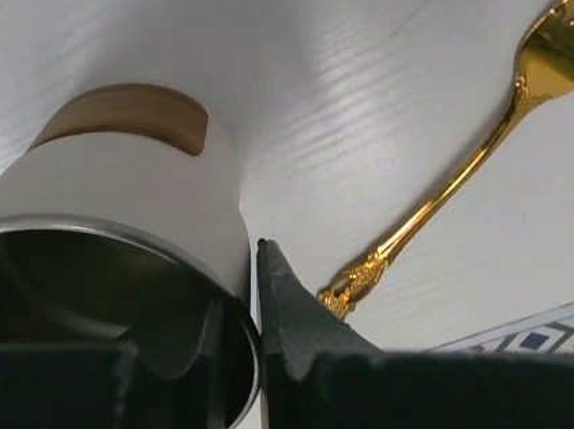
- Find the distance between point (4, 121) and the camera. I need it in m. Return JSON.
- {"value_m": 0.168}
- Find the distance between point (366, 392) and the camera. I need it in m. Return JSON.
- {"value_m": 0.033}
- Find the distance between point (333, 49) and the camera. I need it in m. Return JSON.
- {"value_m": 0.158}
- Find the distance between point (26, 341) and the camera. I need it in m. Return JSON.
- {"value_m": 0.139}
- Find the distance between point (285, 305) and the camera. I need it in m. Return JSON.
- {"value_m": 0.096}
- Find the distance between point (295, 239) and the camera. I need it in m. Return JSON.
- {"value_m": 0.198}
